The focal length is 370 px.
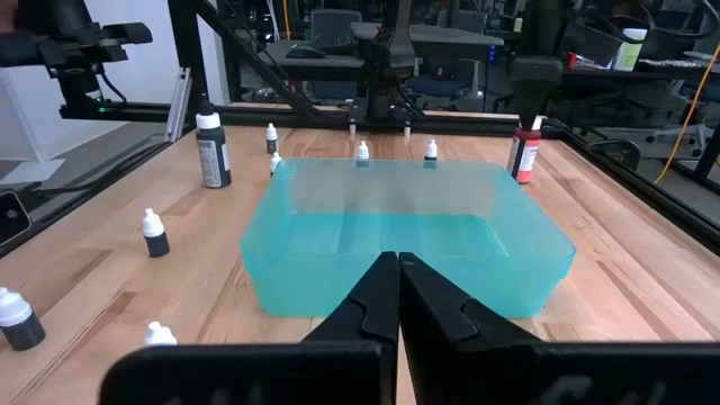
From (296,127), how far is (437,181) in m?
0.417

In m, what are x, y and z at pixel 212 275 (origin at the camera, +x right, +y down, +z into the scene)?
(-0.141, 0.066, 0.336)

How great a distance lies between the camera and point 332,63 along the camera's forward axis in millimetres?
1092

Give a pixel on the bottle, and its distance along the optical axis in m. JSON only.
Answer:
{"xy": [523, 152], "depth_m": 0.497}

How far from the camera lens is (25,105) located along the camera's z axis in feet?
7.569

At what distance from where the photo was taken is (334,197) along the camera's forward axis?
433 millimetres

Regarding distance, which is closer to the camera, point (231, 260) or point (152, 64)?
point (231, 260)

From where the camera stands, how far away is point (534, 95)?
17.54 inches

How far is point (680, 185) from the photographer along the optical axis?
2.579 m

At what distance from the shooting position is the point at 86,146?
278.0 cm

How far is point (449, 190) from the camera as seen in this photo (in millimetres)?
428

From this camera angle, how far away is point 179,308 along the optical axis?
0.298m

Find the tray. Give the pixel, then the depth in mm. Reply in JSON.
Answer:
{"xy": [405, 241], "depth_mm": 392}

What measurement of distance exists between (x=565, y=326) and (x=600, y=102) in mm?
3791

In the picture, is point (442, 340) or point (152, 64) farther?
point (152, 64)

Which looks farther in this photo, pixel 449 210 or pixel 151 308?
pixel 449 210

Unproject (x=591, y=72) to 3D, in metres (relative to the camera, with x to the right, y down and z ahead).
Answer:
(1.354, -0.782, 2.158)

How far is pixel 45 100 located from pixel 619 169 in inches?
126.74

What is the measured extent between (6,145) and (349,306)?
3323 millimetres
